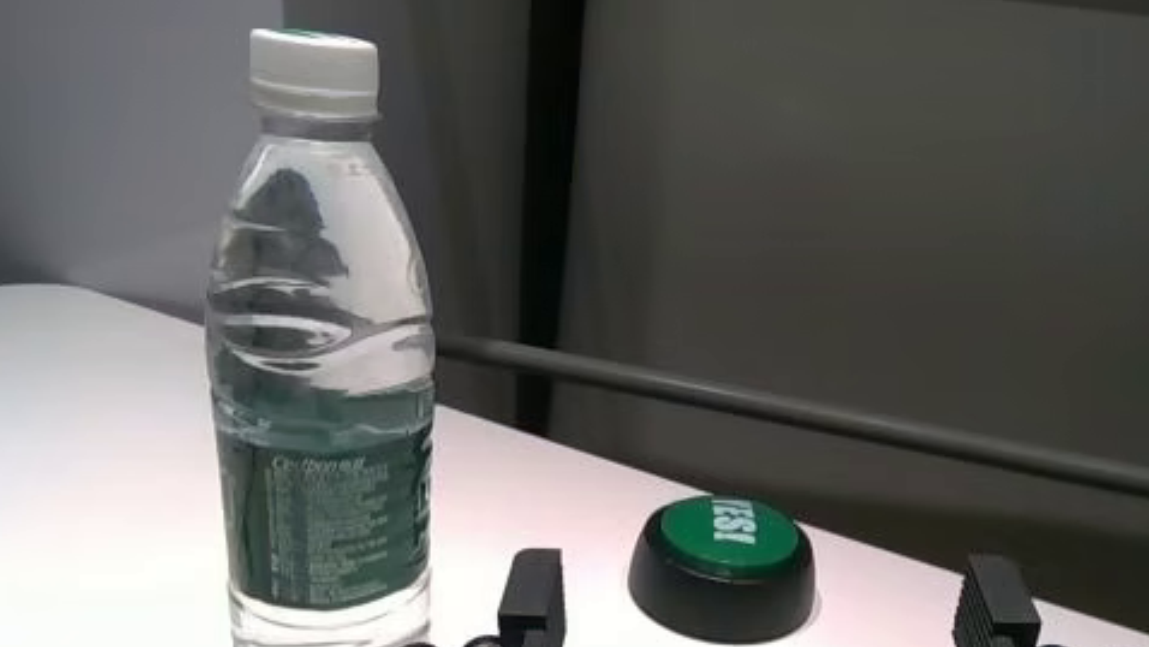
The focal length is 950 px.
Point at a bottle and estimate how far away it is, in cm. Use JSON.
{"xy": [318, 318], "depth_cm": 24.2}
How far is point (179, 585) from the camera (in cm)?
38.7
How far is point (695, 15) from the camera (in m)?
0.813
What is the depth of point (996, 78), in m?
0.764
